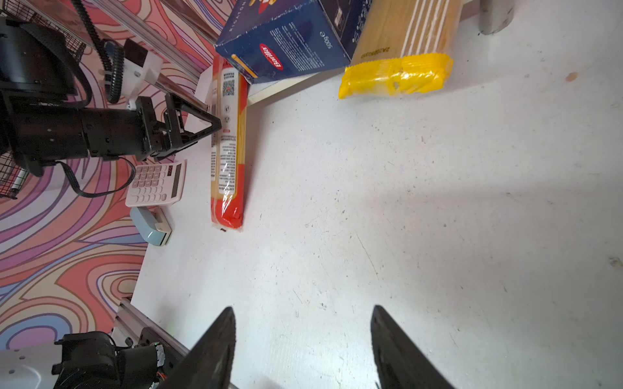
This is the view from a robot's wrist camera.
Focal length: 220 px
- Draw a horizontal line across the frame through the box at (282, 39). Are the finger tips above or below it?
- In the frame, the finger tips are below the box at (282, 39).
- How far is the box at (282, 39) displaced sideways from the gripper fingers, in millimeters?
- Probably 15 mm to the left.
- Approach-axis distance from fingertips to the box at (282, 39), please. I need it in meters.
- Something like 0.226 m.
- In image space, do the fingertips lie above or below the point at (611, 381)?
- In the camera image, the fingertips are above the point at (611, 381).
